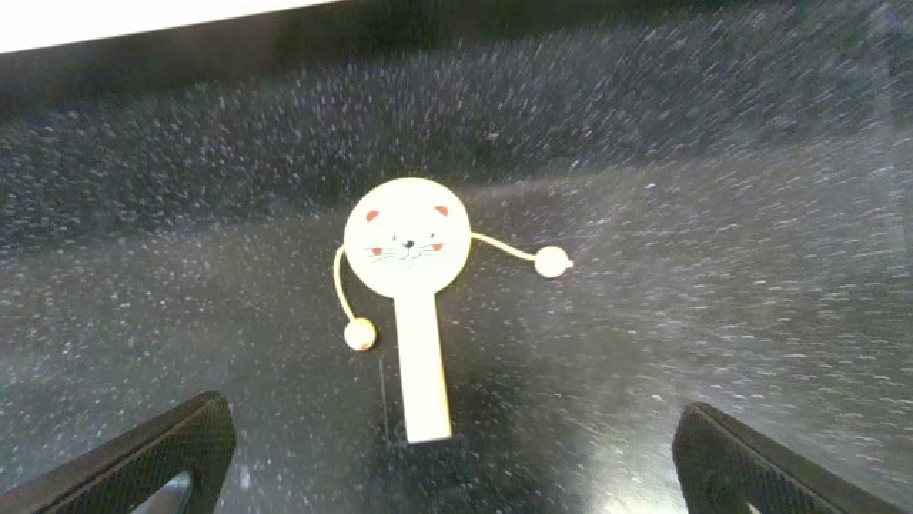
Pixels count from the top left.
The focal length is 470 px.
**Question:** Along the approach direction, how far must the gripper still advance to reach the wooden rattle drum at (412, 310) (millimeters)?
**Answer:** 72 mm

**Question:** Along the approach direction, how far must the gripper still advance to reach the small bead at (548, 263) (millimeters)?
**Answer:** 85 mm

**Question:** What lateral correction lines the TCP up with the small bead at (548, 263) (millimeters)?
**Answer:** right by 34 mm

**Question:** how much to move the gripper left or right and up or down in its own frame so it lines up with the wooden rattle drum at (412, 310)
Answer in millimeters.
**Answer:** left by 17 mm; down by 25 mm

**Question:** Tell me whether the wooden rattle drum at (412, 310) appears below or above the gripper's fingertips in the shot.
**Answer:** above

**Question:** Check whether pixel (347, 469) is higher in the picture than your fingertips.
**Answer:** no

